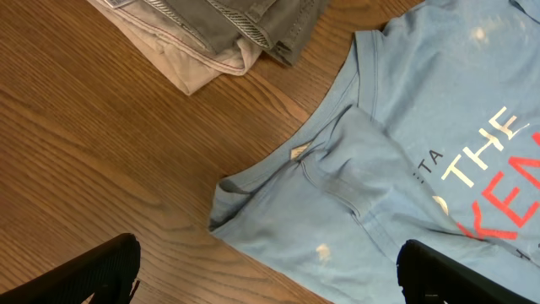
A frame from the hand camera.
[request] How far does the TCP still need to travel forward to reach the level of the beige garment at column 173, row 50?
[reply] Approximately 7.5 inches.
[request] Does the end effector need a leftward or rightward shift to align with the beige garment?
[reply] Left.
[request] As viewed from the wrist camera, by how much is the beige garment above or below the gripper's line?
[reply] 1.8 inches up.
